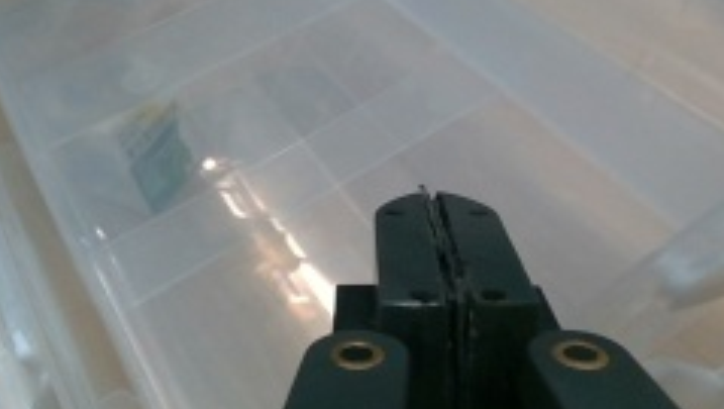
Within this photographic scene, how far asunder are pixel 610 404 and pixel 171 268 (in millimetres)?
256

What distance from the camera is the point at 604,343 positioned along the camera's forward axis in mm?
75

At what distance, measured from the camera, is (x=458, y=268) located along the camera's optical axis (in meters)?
0.090

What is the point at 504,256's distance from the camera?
0.302 ft

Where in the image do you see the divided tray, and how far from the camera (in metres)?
[234, 146], 0.337 metres

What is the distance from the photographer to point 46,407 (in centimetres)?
23.1

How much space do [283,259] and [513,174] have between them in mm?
115

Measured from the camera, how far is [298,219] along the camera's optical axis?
305mm

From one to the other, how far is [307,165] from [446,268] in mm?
237

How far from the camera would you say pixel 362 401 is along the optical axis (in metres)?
0.066

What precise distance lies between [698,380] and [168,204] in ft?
0.796

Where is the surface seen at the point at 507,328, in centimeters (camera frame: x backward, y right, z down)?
(-8.0, 1.8, 1.5)

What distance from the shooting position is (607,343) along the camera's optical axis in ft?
0.248

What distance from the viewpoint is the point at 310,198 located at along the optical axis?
0.312 m

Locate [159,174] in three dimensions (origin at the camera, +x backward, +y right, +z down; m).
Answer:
(-0.330, -0.101, -0.015)
